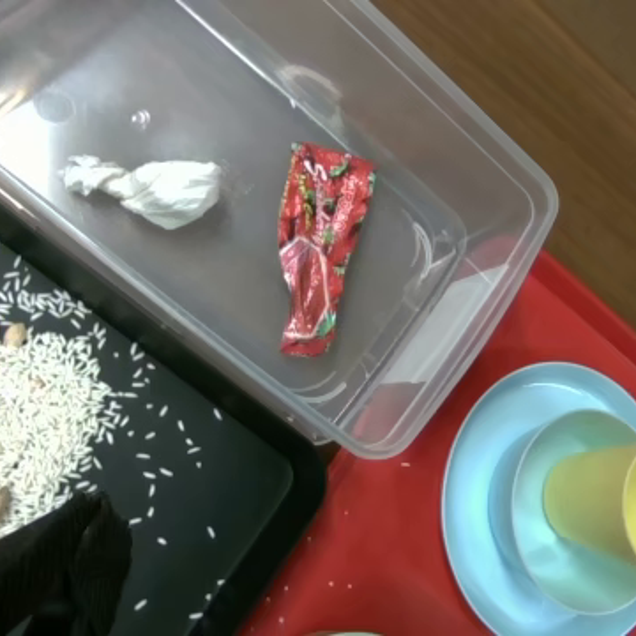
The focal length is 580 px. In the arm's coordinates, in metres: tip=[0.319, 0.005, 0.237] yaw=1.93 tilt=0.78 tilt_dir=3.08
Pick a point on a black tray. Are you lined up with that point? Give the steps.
Black tray: pixel (253, 488)
Spot straight below the gripper: (232, 477)
Offset right in the picture ≈ 0.011 m
Offset up in the picture ≈ -0.006 m
Picture right, in the arm's axes = (cos(yaw), sin(yaw)) = (cos(1.93), sin(1.93)) = (-0.352, 0.936)
Picture up, in the arm's axes = (-sin(yaw), cos(yaw)) = (-0.936, -0.352)
Move = offset right · picture right + offset up · picture up = 0.011 · (-0.352, 0.936) + (-0.006) · (-0.936, -0.352) = (0.002, 0.012) m
Goal = tip + move = (0.319, 0.005) + (0.002, 0.012) = (0.321, 0.017) m
Distance to move = √(0.002² + 0.012²) = 0.012 m
Lined up (within 0.02 m)? 0.012 < 0.02, so yes
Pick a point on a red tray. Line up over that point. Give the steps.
Red tray: pixel (368, 582)
Spot straight below the gripper: (232, 477)
Offset right in the picture ≈ 0.080 m
Offset up in the picture ≈ -0.059 m
Picture right, in the arm's axes = (cos(yaw), sin(yaw)) = (cos(1.93), sin(1.93)) = (-0.352, 0.936)
Picture up, in the arm's axes = (-sin(yaw), cos(yaw)) = (-0.936, -0.352)
Move = offset right · picture right + offset up · picture up = 0.080 · (-0.352, 0.936) + (-0.059) · (-0.936, -0.352) = (0.027, 0.096) m
Goal = tip + move = (0.319, 0.005) + (0.027, 0.096) = (0.346, 0.101) m
Distance to move = √(0.027² + 0.096²) = 0.100 m
Already lined up (within 0.02 m)? 0.100 ≥ 0.02, so no
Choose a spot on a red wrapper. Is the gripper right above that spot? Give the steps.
Red wrapper: pixel (327, 191)
Spot straight below the gripper: (232, 477)
Offset right in the picture ≈ 0.043 m
Offset up in the picture ≈ 0.173 m
Picture right, in the arm's axes = (cos(yaw), sin(yaw)) = (cos(1.93), sin(1.93)) = (-0.352, 0.936)
Picture up, in the arm's axes = (-sin(yaw), cos(yaw)) = (-0.936, -0.352)
Move = offset right · picture right + offset up · picture up = 0.043 · (-0.352, 0.936) + 0.173 · (-0.936, -0.352) = (-0.177, -0.021) m
Goal = tip + move = (0.319, 0.005) + (-0.177, -0.021) = (0.142, -0.016) m
Distance to move = √((-0.177)² + (-0.021)²) = 0.178 m
Lined up (within 0.02 m)? 0.178 ≥ 0.02, so no
